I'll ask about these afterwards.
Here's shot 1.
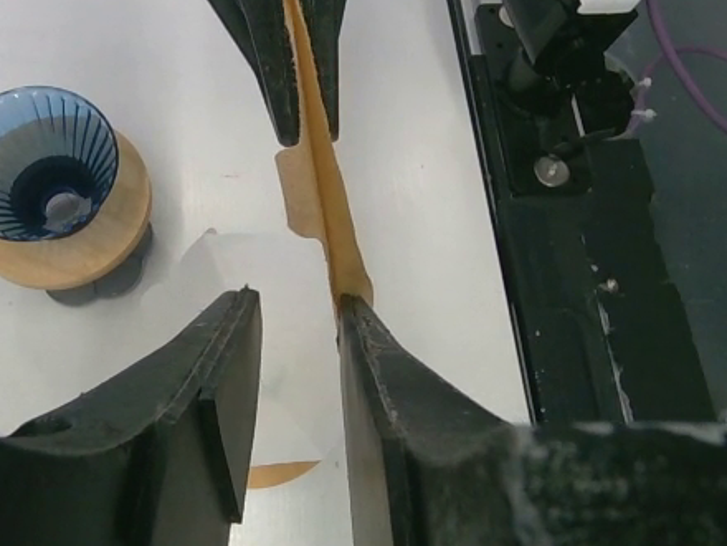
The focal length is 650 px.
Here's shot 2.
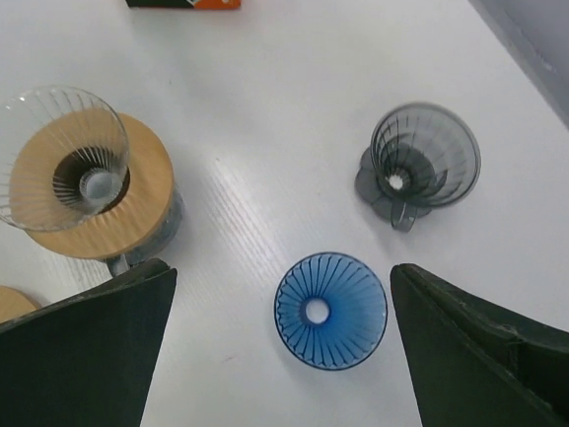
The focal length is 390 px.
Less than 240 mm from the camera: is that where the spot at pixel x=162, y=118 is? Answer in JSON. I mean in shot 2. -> {"answer": false}
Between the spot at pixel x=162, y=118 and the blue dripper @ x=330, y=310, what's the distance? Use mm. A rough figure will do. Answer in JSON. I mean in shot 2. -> {"answer_mm": 274}
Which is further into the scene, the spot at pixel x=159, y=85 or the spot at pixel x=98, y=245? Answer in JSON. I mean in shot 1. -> {"answer": "spot at pixel x=159, y=85"}
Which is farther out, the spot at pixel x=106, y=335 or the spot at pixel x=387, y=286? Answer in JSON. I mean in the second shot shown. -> {"answer": "spot at pixel x=387, y=286"}
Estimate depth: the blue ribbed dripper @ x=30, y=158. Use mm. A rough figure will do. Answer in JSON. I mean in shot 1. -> {"answer_mm": 393}
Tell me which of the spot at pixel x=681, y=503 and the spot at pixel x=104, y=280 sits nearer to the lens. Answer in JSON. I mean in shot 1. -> {"answer": "spot at pixel x=681, y=503"}
